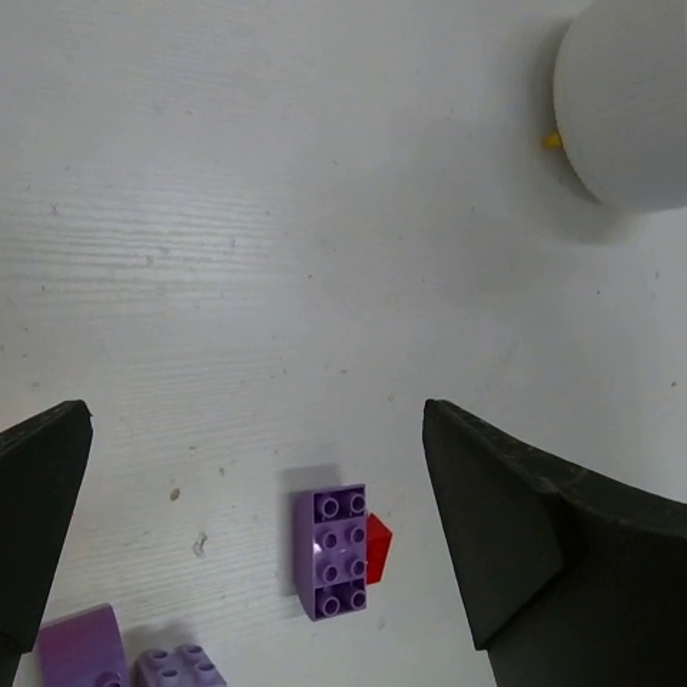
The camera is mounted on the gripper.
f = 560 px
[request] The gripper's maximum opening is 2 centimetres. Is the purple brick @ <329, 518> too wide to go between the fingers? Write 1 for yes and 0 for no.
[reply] 1
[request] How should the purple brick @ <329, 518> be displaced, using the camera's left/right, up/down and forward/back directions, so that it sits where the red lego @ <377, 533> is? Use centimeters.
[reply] 2.5 to the right; 1.1 down; 1.2 forward
